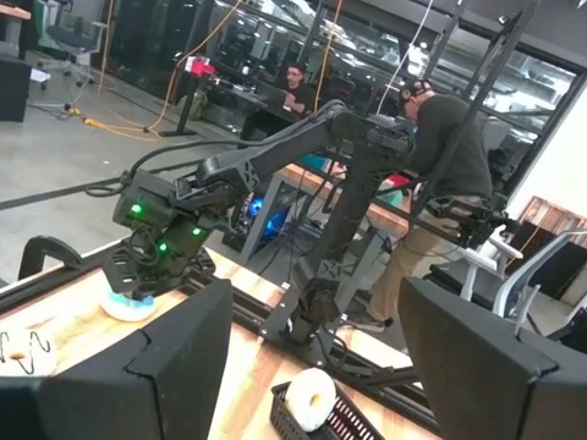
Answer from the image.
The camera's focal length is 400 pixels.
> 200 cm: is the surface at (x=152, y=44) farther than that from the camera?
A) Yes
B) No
A
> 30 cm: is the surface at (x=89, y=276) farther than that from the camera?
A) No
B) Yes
B
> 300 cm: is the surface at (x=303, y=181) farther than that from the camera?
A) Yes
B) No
B
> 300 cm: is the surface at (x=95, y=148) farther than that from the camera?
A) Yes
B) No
A
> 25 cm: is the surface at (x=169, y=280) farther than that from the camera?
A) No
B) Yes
B
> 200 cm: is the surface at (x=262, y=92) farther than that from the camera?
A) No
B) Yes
B
